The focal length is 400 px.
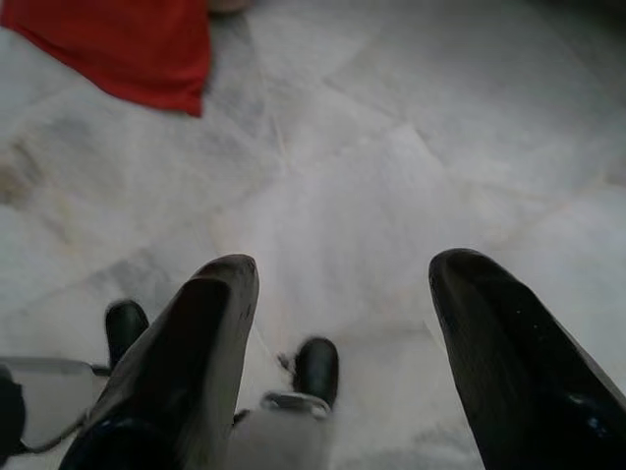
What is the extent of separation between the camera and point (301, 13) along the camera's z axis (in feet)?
2.284

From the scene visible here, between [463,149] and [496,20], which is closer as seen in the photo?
[463,149]

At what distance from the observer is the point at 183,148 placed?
0.671 metres

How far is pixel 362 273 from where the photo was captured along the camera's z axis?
626 millimetres

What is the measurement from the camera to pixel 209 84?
2.222 feet

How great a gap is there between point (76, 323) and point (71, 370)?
30.0 cm

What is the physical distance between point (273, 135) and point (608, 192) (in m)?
0.541

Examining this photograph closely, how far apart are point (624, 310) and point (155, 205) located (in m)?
0.750

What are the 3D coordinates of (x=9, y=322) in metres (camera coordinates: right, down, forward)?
(-0.514, 0.147, 0.671)

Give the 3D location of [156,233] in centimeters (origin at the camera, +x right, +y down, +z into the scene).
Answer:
(-26.2, -0.3, 66.4)

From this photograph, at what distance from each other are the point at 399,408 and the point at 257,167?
0.439 meters

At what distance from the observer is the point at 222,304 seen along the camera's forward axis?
0.233ft

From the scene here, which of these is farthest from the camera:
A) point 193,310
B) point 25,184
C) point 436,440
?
point 25,184

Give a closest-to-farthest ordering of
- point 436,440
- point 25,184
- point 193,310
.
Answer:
point 193,310 → point 436,440 → point 25,184

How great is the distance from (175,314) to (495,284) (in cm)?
6.0

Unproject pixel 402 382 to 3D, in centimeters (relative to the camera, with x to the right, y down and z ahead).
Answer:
(13.6, 22.5, 60.7)

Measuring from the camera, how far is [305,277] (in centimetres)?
63.6

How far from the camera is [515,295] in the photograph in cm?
7.3

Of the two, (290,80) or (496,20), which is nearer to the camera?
(290,80)

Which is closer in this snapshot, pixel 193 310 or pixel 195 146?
pixel 193 310

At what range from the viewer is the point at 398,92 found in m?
0.659

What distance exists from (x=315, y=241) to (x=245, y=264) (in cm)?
54.5

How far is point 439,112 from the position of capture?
65.2 centimetres
